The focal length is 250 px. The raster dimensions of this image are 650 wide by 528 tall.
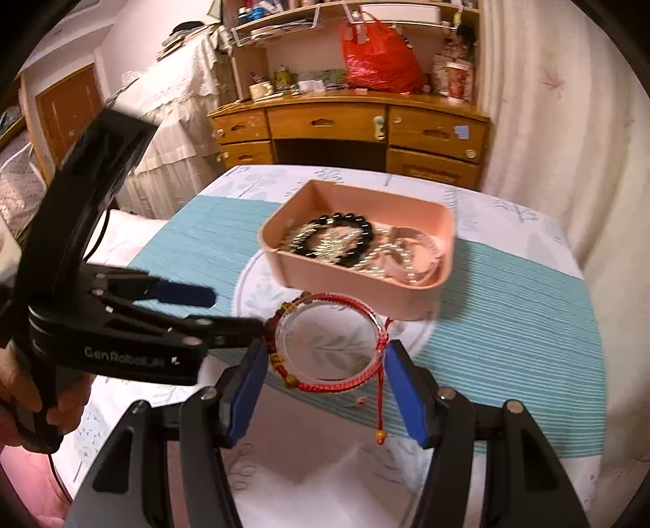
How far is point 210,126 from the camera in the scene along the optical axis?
1026 mm

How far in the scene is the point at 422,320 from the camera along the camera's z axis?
0.20 m

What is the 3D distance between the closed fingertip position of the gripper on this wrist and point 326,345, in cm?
7.3

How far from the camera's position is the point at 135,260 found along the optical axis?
31.2cm

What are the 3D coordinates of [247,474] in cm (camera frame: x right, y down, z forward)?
(-5.8, 14.2, 13.2)

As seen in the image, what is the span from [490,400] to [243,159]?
124.9 cm

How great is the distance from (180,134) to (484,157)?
1339 millimetres

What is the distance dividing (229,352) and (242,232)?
17.2cm

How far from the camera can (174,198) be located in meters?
1.31

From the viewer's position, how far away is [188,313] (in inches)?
9.23

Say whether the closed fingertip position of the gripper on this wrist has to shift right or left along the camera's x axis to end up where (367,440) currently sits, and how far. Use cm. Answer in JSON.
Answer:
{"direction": "right", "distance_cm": 2.7}

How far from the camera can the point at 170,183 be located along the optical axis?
48.23 inches

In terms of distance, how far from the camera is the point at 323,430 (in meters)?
0.15

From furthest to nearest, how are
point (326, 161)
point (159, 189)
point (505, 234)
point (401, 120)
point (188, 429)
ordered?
point (159, 189), point (326, 161), point (401, 120), point (505, 234), point (188, 429)

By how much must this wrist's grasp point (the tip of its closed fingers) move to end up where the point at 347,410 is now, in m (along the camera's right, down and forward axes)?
(0.014, 0.059, 0.034)

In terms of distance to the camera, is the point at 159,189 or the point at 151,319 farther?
the point at 159,189

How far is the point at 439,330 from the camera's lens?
19.7 centimetres

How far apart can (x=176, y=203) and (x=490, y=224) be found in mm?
1650

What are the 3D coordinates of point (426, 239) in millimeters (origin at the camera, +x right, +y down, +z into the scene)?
(108, -43, 251)

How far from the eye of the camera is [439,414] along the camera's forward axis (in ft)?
0.23

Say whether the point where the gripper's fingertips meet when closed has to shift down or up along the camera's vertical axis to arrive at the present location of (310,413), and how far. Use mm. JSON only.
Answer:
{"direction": "down", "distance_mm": 62}

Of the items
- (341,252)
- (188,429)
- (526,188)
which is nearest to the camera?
(188,429)

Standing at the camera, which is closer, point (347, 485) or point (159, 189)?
point (347, 485)

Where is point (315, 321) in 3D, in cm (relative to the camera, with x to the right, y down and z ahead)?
(-1.0, 3.7, 21.6)

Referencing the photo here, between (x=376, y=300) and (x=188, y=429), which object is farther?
(x=376, y=300)

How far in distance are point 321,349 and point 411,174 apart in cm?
82.2

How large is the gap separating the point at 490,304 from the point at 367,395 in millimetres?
150
